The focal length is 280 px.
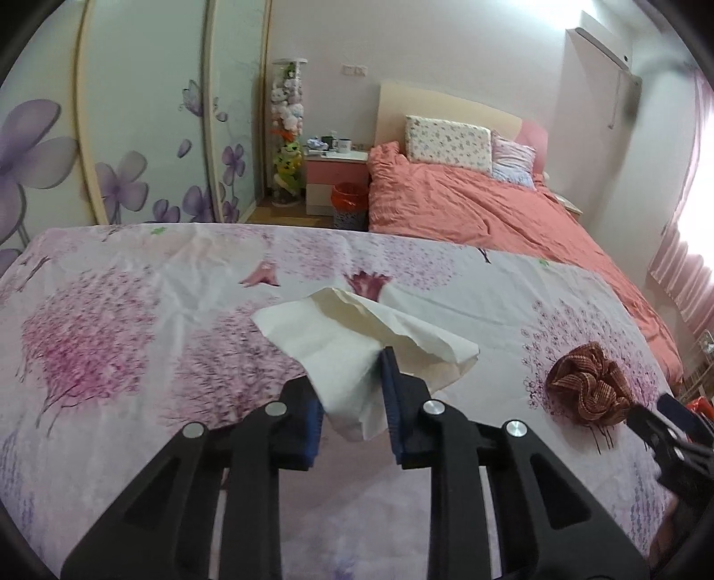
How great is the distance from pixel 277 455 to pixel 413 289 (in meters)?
0.215

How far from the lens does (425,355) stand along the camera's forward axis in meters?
0.114

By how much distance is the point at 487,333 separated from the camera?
221mm

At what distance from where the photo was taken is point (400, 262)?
0.290 m

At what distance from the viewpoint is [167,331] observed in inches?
7.25

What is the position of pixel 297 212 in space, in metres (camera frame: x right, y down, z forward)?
(-0.434, -0.587, 1.946)

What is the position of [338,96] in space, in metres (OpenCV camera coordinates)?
(-0.133, -1.446, 1.656)

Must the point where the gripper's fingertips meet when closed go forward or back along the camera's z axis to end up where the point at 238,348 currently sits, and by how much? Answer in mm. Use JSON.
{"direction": "forward", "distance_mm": 54}

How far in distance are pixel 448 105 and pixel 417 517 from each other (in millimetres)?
2215

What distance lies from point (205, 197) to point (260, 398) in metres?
1.431

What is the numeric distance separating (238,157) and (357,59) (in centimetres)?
112.6

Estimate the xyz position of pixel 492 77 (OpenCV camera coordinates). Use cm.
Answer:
(106.9, -168.0, 145.0)

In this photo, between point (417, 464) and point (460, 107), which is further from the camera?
point (460, 107)

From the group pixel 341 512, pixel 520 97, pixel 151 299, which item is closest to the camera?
pixel 341 512

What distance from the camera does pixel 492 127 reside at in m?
1.661

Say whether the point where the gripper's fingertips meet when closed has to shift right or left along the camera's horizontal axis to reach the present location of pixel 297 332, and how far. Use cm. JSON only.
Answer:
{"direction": "left", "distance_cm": 2.5}

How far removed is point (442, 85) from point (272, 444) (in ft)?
7.504

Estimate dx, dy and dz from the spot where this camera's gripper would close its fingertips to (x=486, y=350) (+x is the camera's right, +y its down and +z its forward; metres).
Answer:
(0.109, 0.014, 0.076)

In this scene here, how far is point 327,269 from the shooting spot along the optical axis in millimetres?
267

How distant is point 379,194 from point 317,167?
2.345ft

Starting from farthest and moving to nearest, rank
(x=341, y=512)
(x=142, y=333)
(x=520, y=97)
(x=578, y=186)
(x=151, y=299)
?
(x=578, y=186), (x=520, y=97), (x=151, y=299), (x=142, y=333), (x=341, y=512)

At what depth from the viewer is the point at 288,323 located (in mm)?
119

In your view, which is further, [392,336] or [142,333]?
[142,333]

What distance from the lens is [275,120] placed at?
162.5cm

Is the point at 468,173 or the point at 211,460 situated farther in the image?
the point at 468,173

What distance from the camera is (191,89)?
0.827 meters

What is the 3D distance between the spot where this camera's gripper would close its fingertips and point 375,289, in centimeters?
12.7
